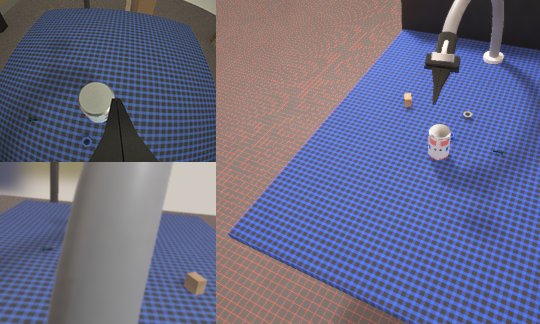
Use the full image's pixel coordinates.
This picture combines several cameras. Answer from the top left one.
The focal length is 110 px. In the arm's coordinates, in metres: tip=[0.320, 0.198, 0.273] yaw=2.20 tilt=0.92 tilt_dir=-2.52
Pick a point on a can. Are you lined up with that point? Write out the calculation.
Can: at (95, 101)
Going straight down, the gripper lands at: (110, 121)
Gap right in the picture ≈ -0.032 m
Gap up in the picture ≈ 0.024 m
Picture right, in the arm's axes = (cos(yaw), sin(yaw)) = (cos(2.20), sin(2.20)) = (-0.589, 0.808)
Picture up, in the arm's axes = (-sin(yaw), cos(yaw)) = (-0.808, -0.589)
Move = gap right × picture right + gap up × picture up = -0.032 × (-0.589, 0.808) + 0.024 × (-0.808, -0.589) = (-0.001, -0.040) m
Goal = tip + move = (0.320, 0.198) + (-0.001, -0.040) = (0.319, 0.158) m
Distance to move = √((-0.001)² + (-0.040)²) = 0.040 m
Lined up (within 0.02 m)? 0.040 ≥ 0.02, so no
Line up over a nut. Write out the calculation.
Nut: at (83, 141)
Going straight down, the gripper lands at: (110, 121)
Gap right in the picture ≈ -0.067 m
Gap up in the picture ≈ -0.060 m
Picture right, in the arm's axes = (cos(yaw), sin(yaw)) = (cos(2.20), sin(2.20)) = (-0.589, 0.808)
Picture up, in the arm's axes = (-sin(yaw), cos(yaw)) = (-0.808, -0.589)
Move = gap right × picture right + gap up × picture up = -0.067 × (-0.589, 0.808) + (-0.060) × (-0.808, -0.589) = (0.088, -0.019) m
Goal = tip + move = (0.320, 0.198) + (0.088, -0.019) = (0.408, 0.179) m
Distance to move = √(0.088² + (-0.019)²) = 0.090 m
Lined up before moving (within 0.02 m)? 0.090 ≥ 0.02, so no
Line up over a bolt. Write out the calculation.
Bolt: at (32, 119)
Going straight down, the gripper lands at: (110, 121)
Gap right in the picture ≈ -0.236 m
Gap up in the picture ≈ -0.021 m
Picture right, in the arm's axes = (cos(yaw), sin(yaw)) = (cos(2.20), sin(2.20)) = (-0.589, 0.808)
Picture up, in the arm's axes = (-sin(yaw), cos(yaw)) = (-0.808, -0.589)
Move = gap right × picture right + gap up × picture up = -0.236 × (-0.589, 0.808) + (-0.021) × (-0.808, -0.589) = (0.156, -0.178) m
Goal = tip + move = (0.320, 0.198) + (0.156, -0.178) = (0.476, 0.020) m
Distance to move = √(0.156² + (-0.178)²) = 0.237 m
Lined up before moving (within 0.02 m)? 0.237 ≥ 0.02, so no
